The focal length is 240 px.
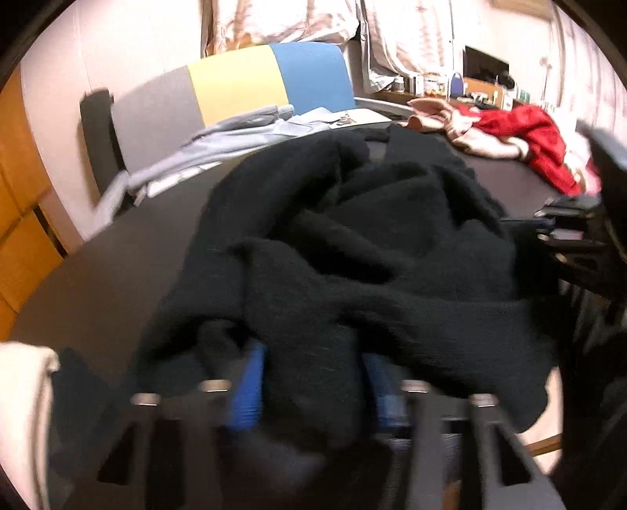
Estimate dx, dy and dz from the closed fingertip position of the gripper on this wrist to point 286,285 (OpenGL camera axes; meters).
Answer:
(-0.014, 0.029, -0.001)

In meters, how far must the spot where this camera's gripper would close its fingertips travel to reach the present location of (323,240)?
0.071

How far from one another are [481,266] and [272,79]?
3.666 feet

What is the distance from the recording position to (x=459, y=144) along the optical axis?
0.392 meters

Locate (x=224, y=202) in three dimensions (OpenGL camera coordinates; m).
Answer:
(-0.073, 0.060, -0.185)

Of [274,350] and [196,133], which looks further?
[196,133]

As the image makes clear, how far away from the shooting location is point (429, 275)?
0.437 ft

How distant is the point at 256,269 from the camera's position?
139 millimetres

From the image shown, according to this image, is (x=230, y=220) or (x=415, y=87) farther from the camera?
(x=415, y=87)

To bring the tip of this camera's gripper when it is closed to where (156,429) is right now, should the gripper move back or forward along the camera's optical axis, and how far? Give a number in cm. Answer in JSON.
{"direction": "back", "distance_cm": 8.0}

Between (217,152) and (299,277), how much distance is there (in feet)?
2.525

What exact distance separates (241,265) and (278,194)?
0.063m

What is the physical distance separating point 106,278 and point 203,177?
265 mm

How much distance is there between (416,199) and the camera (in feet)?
0.610

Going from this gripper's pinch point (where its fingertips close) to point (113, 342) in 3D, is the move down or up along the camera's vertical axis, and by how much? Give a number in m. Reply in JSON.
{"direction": "down", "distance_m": 0.033}

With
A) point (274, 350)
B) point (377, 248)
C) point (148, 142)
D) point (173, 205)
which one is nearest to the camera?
point (274, 350)

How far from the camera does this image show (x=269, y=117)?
798 millimetres

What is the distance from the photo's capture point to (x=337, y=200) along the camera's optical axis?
201 mm

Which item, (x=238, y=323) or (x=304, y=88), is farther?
(x=304, y=88)

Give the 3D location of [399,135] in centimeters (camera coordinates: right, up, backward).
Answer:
(17.1, 27.1, -39.3)

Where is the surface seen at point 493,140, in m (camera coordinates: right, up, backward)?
(0.424, 0.315, -0.378)

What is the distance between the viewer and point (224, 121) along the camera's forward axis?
761 mm

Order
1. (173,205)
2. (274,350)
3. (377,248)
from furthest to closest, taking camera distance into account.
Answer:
(173,205)
(377,248)
(274,350)

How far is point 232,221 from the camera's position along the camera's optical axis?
0.569 ft

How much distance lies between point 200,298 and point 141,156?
1022mm

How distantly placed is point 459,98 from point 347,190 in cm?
195.7

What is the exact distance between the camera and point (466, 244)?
0.145 m
